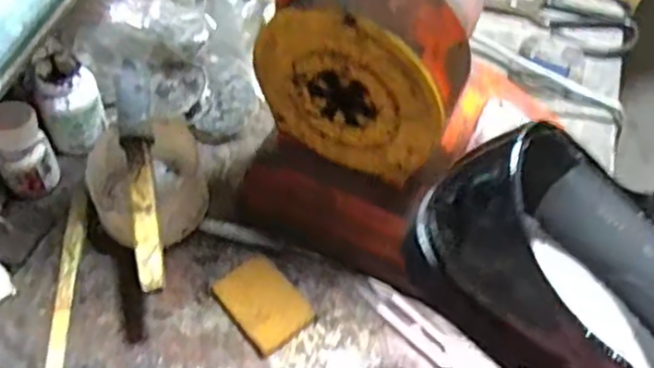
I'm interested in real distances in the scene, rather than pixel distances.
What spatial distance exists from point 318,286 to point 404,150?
0.153 meters

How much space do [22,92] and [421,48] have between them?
1.210ft

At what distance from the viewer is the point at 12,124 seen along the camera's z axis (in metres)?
0.494

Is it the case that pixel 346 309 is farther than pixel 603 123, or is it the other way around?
pixel 603 123

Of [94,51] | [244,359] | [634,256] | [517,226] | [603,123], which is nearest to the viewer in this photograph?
[517,226]

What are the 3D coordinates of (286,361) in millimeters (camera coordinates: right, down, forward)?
(-30, 133, 487)

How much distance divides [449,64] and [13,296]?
36.9cm

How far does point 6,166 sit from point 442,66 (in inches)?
13.75

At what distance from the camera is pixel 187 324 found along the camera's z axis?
49.8cm

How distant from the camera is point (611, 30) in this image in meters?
0.694

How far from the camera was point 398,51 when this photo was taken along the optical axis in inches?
14.41

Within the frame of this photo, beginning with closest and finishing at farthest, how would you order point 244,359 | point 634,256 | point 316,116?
point 634,256, point 316,116, point 244,359

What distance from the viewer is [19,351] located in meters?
0.482

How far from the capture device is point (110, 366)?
477mm

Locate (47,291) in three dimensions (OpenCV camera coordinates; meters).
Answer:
(-0.218, 0.084, 0.507)

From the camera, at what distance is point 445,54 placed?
1.258 ft

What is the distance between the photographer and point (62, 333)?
0.483 metres

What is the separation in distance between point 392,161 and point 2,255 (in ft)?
1.040

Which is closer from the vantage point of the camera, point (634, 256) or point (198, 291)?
point (634, 256)

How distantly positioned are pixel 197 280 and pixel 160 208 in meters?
0.073

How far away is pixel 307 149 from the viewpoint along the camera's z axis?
46.7 cm

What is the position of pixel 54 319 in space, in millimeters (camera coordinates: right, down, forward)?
(-202, 101, 483)

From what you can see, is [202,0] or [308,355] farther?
[202,0]
